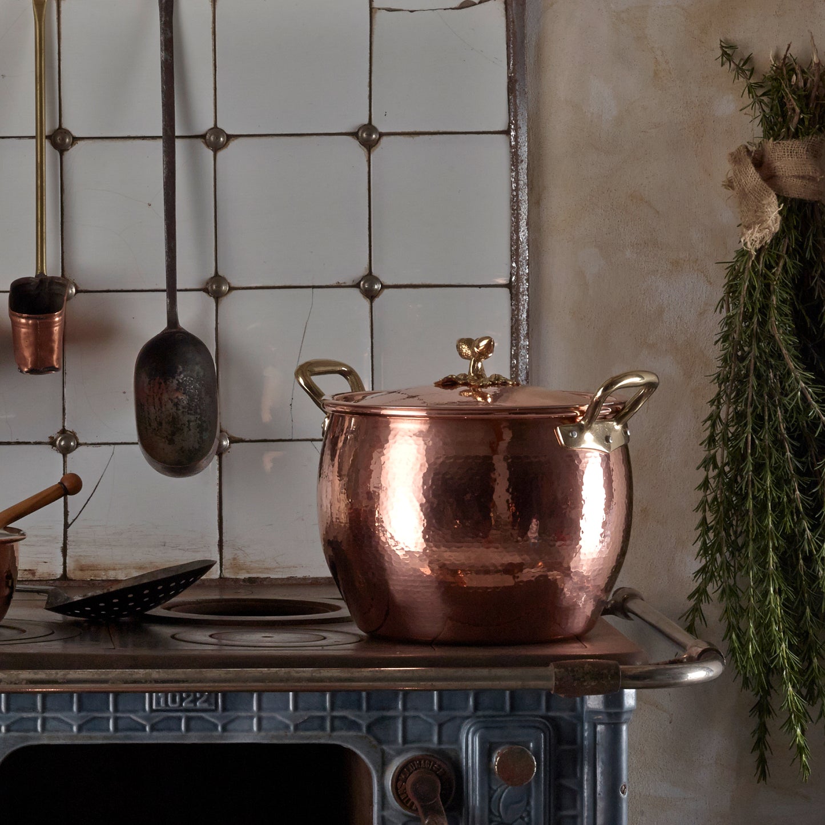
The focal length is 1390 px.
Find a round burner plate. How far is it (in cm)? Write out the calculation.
Pixel: (252, 611)
Endpoints: (147, 611), (348, 611)
Span in pixels = 348 − 147 = 201 px
Real span ≈ 18.9 cm
Distance = focal length × real span ÷ span in pixels = 1390 × 18.9 ÷ 201 = 130.7 cm
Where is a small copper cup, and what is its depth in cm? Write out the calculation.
Pixel: (38, 322)
Endpoints: (37, 374), (38, 277)
Span in pixels = √((38 − 37)² + (374 − 277)²) = 97 px
Real span ≈ 9.8 cm
Distance = focal length × real span ÷ span in pixels = 1390 × 9.8 ÷ 97 = 140.4 cm
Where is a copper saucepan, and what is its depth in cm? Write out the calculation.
Pixel: (474, 503)
Endpoints: (318, 498), (630, 508)
Span in pixels = √((630 − 318)² + (508 − 498)²) = 312 px
Real span ≈ 24.4 cm
Distance = focal length × real span ÷ span in pixels = 1390 × 24.4 ÷ 312 = 108.7 cm
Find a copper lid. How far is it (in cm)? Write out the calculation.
Pixel: (467, 393)
Endpoints: (324, 401), (620, 403)
Span in pixels = √((620 − 324)² + (403 − 401)²) = 296 px
Real span ≈ 24.0 cm
Distance = focal length × real span ÷ span in pixels = 1390 × 24.0 ÷ 296 = 112.7 cm
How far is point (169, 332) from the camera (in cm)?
142.9
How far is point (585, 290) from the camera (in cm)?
145.3
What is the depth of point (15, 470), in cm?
146.2
